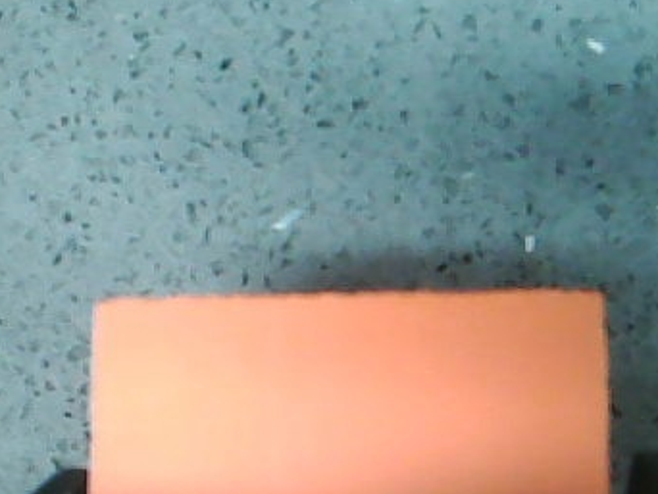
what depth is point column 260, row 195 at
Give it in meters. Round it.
Around 0.17 meters
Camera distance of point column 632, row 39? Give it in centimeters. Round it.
Around 18 centimeters
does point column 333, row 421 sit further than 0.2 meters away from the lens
No
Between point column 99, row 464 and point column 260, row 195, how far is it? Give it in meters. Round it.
Around 0.08 meters
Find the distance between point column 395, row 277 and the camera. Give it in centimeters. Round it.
Around 17 centimeters
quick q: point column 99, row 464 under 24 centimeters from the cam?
Yes
